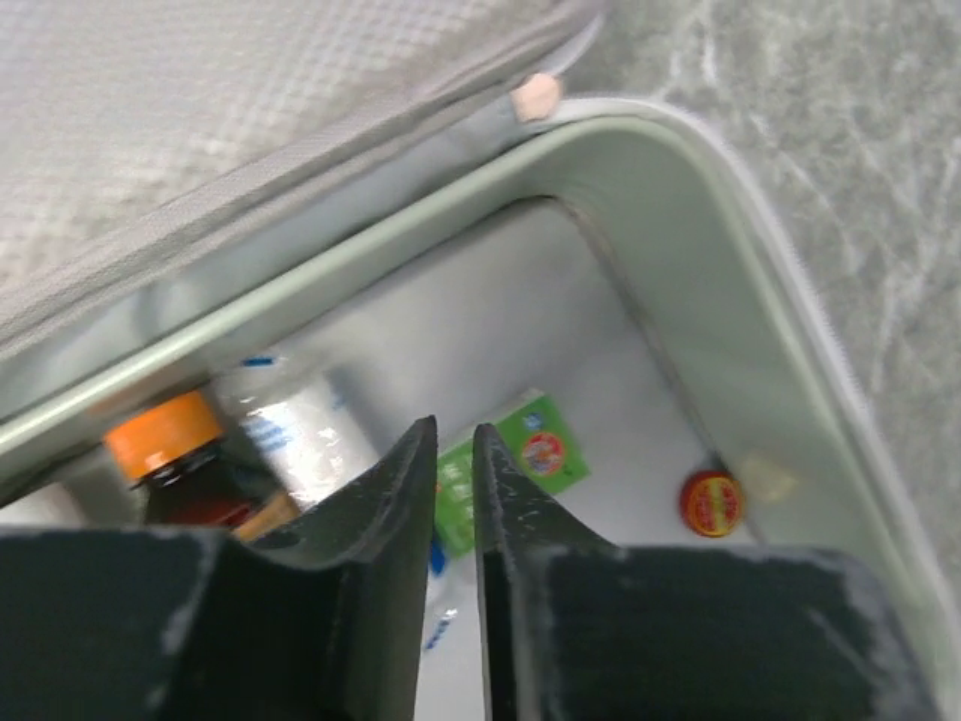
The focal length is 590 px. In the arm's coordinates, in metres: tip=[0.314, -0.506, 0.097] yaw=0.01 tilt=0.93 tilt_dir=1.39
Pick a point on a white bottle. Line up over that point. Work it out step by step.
White bottle: at (298, 421)
Where the gripper would land: (419, 416)
Error right in the picture ≈ -0.041 m
Error up in the picture ≈ 0.001 m
Picture right, in the arm's axes = (cos(yaw), sin(yaw)) = (cos(0.01), sin(0.01)) = (1.000, 0.010)
Picture up, in the arm's axes = (-sin(yaw), cos(yaw)) = (-0.010, 1.000)
Move = error right × picture right + error up × picture up = -0.041 × (1.000, 0.010) + 0.001 × (-0.010, 1.000) = (-0.041, 0.001) m
New position = tip + move = (0.314, -0.506) + (-0.041, 0.001) = (0.273, -0.505) m
Length of the move = √((-0.041)² + 0.001²) = 0.041 m
Lined up to begin with (within 0.02 m)? 0.041 ≥ 0.02, so no
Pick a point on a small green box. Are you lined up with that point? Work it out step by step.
Small green box: at (542, 443)
Where the gripper would land: (419, 416)
Error right in the picture ≈ 0.040 m
Error up in the picture ≈ -0.008 m
Picture right, in the arm's axes = (cos(yaw), sin(yaw)) = (cos(0.01), sin(0.01)) = (1.000, 0.010)
Picture up, in the arm's axes = (-sin(yaw), cos(yaw)) = (-0.010, 1.000)
Move = error right × picture right + error up × picture up = 0.040 × (1.000, 0.010) + (-0.008) × (-0.010, 1.000) = (0.040, -0.008) m
New position = tip + move = (0.314, -0.506) + (0.040, -0.008) = (0.354, -0.514) m
Length of the move = √(0.040² + (-0.008)²) = 0.041 m
Lined up (within 0.02 m)? 0.041 ≥ 0.02, so no
